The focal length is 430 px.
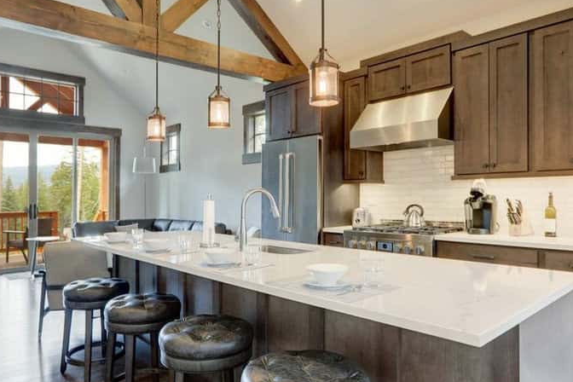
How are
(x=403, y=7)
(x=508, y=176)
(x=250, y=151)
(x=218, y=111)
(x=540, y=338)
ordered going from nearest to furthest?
(x=540, y=338)
(x=218, y=111)
(x=508, y=176)
(x=403, y=7)
(x=250, y=151)

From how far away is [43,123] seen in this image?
283 inches

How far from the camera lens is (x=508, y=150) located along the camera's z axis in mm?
3588

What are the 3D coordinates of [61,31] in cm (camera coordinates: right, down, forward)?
(-187, -133, 358)

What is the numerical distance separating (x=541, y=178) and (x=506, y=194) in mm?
294

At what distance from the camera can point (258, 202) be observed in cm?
603

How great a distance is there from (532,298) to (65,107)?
8.01 meters

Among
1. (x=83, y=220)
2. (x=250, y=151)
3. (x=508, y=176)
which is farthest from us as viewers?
(x=83, y=220)

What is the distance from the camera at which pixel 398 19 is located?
452 cm

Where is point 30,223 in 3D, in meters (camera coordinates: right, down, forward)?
(-4.29, 0.55, 7.01)

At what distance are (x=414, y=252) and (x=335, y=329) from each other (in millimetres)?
2038

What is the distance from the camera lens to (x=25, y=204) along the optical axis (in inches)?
276

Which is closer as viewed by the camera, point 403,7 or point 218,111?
point 218,111

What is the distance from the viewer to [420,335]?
5.05ft

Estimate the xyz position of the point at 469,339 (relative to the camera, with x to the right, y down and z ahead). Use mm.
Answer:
(433, 355, 1038)

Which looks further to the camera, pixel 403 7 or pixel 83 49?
pixel 83 49

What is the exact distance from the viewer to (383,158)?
4.80 m

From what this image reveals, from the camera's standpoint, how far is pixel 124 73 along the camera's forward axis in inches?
303

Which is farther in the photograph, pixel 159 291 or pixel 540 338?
pixel 159 291

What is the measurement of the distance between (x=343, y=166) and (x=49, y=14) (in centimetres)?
308

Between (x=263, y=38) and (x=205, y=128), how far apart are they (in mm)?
2338

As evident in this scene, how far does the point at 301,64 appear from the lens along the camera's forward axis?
559cm

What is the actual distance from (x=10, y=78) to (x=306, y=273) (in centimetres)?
730
